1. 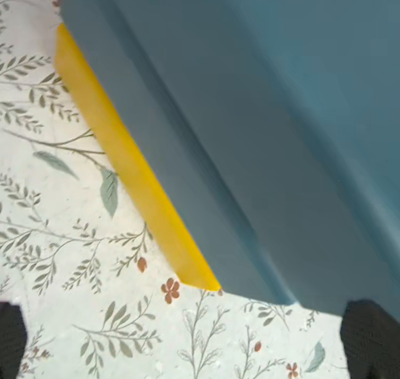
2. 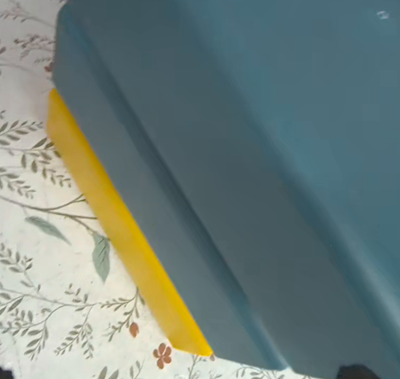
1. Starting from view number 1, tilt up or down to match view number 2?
up
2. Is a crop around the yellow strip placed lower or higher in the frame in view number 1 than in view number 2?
higher
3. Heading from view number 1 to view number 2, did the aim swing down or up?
up
